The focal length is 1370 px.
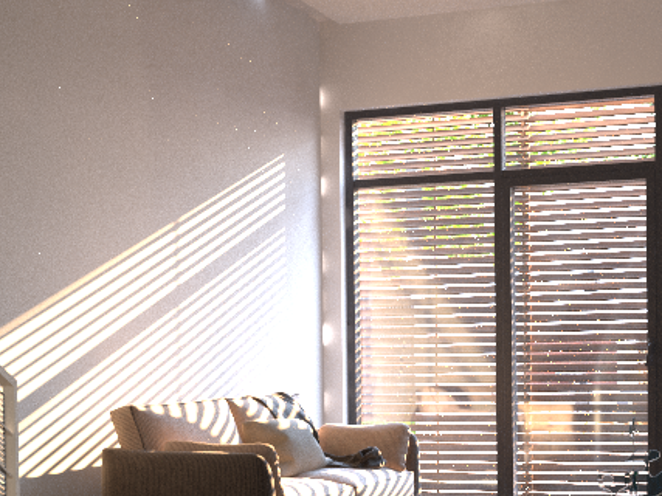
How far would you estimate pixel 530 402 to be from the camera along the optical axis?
944cm

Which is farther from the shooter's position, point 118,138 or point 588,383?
point 588,383

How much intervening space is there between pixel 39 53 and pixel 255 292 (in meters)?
2.59

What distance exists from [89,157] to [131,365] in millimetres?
1123

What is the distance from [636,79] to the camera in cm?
917

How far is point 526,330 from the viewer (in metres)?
9.49

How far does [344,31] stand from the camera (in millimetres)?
9978

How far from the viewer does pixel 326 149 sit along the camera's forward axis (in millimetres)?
9968

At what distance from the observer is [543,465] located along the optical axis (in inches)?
369

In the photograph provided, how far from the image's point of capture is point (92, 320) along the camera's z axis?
23.0ft

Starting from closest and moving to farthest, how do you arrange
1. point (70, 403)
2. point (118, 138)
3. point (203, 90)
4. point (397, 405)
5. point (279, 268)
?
point (70, 403) < point (118, 138) < point (203, 90) < point (279, 268) < point (397, 405)

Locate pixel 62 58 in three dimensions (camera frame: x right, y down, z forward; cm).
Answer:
(-132, -92, 692)

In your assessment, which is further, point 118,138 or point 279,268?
point 279,268

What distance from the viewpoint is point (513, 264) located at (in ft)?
31.4

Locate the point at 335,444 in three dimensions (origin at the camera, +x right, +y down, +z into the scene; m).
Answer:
(0.03, 1.19, 8.31)

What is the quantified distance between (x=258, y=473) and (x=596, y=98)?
4.24 meters

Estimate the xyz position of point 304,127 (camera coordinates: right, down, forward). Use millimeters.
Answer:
(-182, -828, 9721)

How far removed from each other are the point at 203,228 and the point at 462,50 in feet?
8.23

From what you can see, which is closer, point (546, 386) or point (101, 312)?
point (101, 312)

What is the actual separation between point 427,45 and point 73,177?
3.56m

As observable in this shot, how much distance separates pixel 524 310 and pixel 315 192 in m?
1.70

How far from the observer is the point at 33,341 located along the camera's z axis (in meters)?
6.53

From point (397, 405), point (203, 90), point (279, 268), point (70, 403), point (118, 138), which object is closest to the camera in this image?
point (70, 403)
